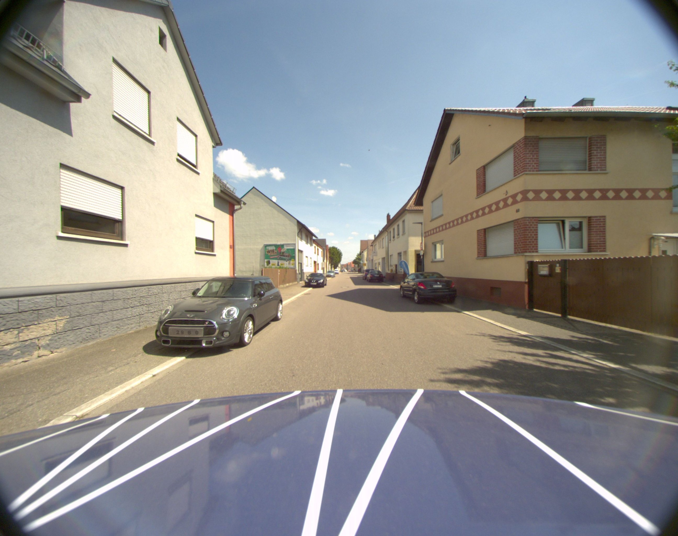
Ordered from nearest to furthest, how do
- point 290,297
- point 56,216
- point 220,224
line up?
point 56,216, point 220,224, point 290,297

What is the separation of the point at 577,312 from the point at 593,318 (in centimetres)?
43

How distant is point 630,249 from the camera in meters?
8.23

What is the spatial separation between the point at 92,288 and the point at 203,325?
2816mm

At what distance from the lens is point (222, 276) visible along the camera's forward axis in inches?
408

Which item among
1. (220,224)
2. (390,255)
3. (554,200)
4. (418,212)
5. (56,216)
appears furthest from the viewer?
(390,255)

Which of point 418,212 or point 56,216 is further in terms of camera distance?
point 418,212

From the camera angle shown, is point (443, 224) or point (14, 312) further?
point (443, 224)

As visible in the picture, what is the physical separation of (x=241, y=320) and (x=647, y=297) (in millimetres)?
8388

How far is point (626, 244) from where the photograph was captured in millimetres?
8217

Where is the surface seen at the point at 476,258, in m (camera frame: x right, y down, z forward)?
(6.36, -0.58, 11.09)

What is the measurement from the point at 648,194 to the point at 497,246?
4716mm

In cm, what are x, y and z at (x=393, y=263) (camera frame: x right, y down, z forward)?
(653, -86, 2931)

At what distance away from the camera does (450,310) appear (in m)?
9.54

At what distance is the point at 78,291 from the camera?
4722 millimetres

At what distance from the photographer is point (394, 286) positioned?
72.1 ft

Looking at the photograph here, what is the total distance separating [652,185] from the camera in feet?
27.0

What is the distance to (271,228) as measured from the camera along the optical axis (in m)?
27.6

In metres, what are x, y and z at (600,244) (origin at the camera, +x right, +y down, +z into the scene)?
(8.98, -0.91, 8.23)

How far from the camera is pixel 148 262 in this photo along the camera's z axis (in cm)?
645

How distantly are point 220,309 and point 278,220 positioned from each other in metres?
23.9

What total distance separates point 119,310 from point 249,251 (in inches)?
914

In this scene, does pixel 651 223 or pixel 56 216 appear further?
pixel 651 223
